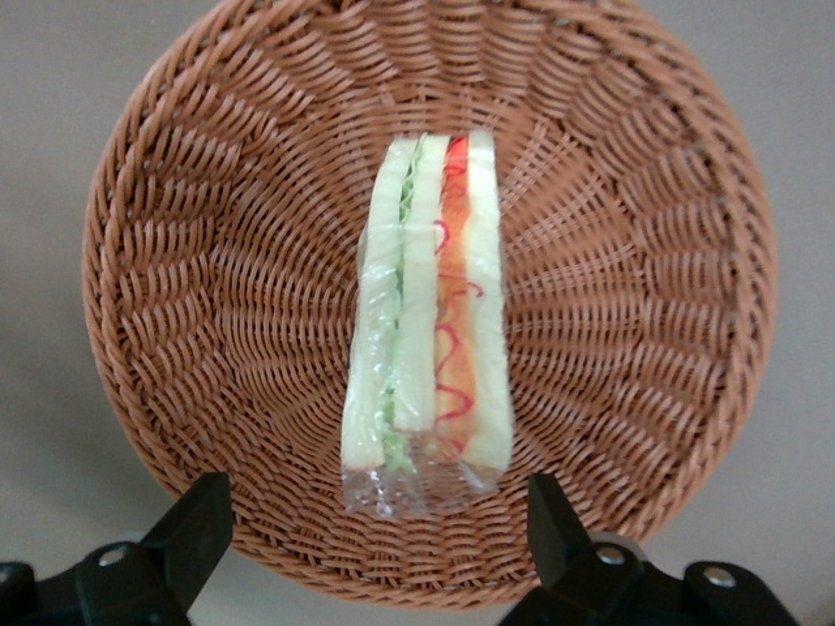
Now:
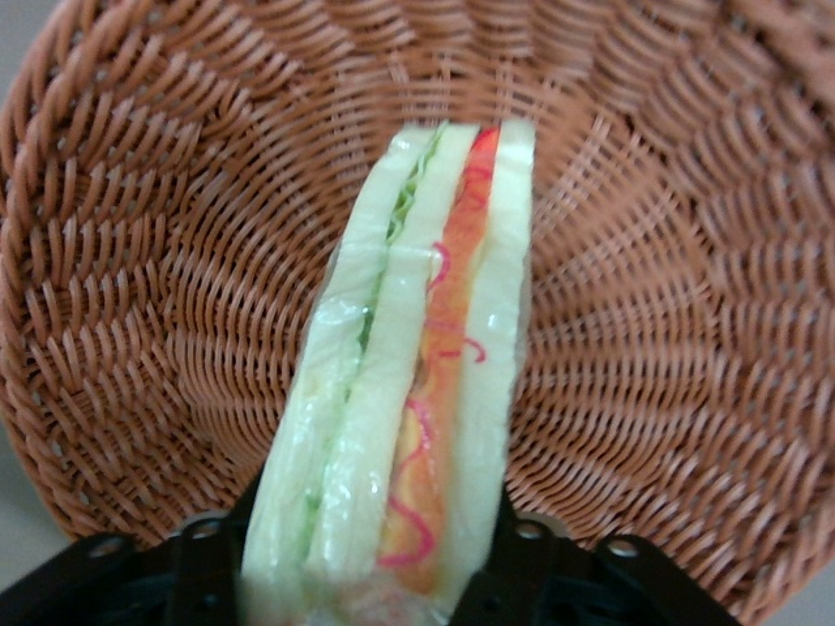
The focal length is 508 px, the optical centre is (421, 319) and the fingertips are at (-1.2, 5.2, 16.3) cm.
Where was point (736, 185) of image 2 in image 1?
[639, 167]
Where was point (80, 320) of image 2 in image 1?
[154, 299]
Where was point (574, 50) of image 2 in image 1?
[514, 75]
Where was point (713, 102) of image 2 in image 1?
[612, 107]
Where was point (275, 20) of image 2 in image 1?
[297, 67]
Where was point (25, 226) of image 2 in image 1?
[121, 225]
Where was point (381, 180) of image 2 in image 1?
[387, 179]
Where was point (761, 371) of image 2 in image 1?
[675, 307]
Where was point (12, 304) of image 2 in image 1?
[111, 284]
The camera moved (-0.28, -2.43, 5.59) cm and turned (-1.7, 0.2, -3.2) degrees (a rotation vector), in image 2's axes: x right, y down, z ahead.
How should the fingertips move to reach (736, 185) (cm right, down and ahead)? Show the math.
In image 1: (639, 167)
Lens distortion: small
Corrected for the turn = (639, 167) rotated by (1.7, -0.2, 3.2) degrees = (647, 163)
Parallax in x = 647 - 736 = -89 px
Pixels from centre = 647 - 421 = 226 px
Depth = (focal length * move right - pixels from centre * move ahead) / parallax = (508 * (-0.28) - 226 * 5.59) / (-89) = (-142.24 - 1263.34) / (-89) = -1405.58 / (-89) = 15.8 cm
Right of the camera ≈ 10.0 cm
Down from the camera ≈ -4.2 cm
Offset = (right, down, depth) - fingertips = (10.0, -4.2, 15.8) - (-1.2, 5.2, 16.3) = (11.2, -9.4, -0.5) cm
Between the fingers? no
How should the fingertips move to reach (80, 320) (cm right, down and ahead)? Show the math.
In image 1: (154, 299)
Lens distortion: small
Corrected for the turn = (154, 299) rotated by (1.7, -0.2, 3.2) degrees = (153, 269)
Parallax in x = 153 - 80 = 73 px
Pixels from centre = 153 - 421 = -268 px
Depth = (focal length * move right - pixels from centre * move ahead) / parallax = (508 * (-0.28) - (-268) * 5.59) / 73 = (-142.24 - (-1498.12)) / 73 = 1355.88 / 73 = 18.6 cm
Right of the camera = (x - centre x) * depth / focal length = (80 - 421) * 18.6 / 508 = -12.5 cm
Down from the camera = (y - centre y) * depth / focal length = (320 - 319) * 18.6 / 508 = 0.0 cm
Offset = (right, down, depth) - fingertips = (-12.5, 0.0, 18.6) - (-1.2, 5.2, 16.3) = (-11.3, -5.2, 2.3) cm
Between the fingers? no
